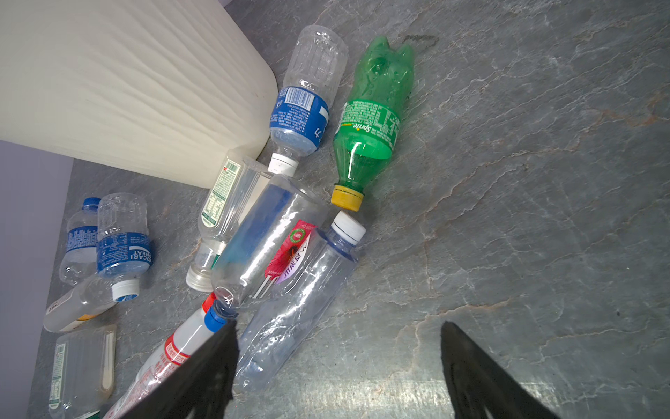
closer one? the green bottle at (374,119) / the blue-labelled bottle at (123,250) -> green bottle
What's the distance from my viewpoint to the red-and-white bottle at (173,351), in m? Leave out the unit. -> 0.274
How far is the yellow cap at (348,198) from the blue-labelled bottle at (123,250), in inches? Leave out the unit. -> 14.4
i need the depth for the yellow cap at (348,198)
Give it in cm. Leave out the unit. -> 22.4
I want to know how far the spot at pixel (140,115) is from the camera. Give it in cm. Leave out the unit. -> 21.3
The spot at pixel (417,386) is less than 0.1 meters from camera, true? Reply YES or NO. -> NO
